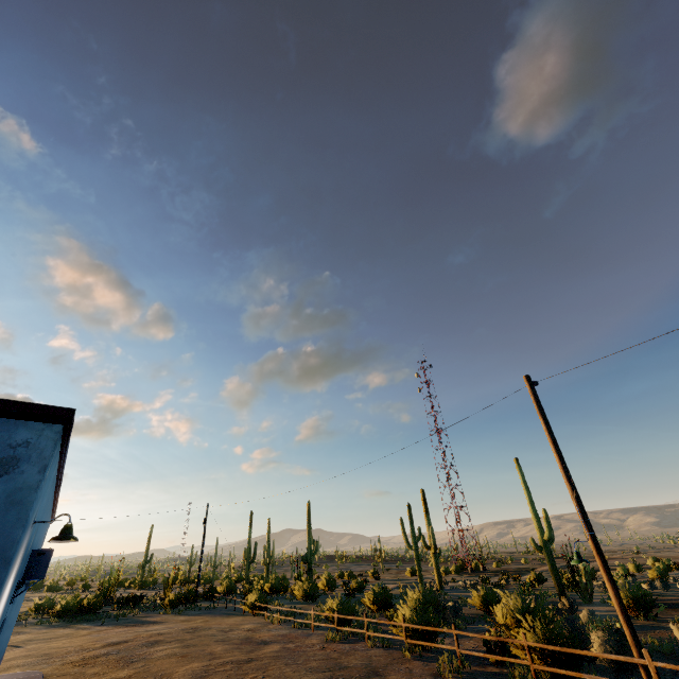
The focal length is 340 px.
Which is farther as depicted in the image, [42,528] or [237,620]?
[237,620]

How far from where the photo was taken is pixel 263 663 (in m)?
11.7

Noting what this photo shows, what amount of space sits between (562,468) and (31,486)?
11622mm

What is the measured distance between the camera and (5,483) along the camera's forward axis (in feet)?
15.5

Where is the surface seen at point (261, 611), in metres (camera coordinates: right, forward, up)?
(-5.51, 23.97, -19.21)

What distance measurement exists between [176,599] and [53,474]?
32590mm

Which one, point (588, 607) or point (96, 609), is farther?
point (96, 609)

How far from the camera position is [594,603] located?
25141 millimetres

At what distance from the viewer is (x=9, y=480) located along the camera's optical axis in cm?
475

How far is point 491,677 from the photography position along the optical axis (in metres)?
9.55

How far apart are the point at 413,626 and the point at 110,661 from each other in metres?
12.0

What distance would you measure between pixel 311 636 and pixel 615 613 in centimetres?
1865

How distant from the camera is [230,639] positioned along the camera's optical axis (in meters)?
16.6

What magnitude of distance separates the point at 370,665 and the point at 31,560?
10.4 meters

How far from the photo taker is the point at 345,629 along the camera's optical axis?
50.5ft

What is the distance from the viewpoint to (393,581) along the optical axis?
183 ft

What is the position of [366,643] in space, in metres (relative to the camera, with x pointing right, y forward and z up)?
(1.16, 14.52, -13.00)

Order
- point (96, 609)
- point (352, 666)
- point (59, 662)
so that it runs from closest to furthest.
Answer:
point (352, 666) → point (59, 662) → point (96, 609)

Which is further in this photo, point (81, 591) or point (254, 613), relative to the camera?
point (81, 591)

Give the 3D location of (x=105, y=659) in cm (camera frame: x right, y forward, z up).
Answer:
(-948, 1376, -1296)

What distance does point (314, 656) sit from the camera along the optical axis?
41.4ft

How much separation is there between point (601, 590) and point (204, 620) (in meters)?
35.0

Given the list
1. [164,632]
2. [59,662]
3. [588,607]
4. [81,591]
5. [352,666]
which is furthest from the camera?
[81,591]
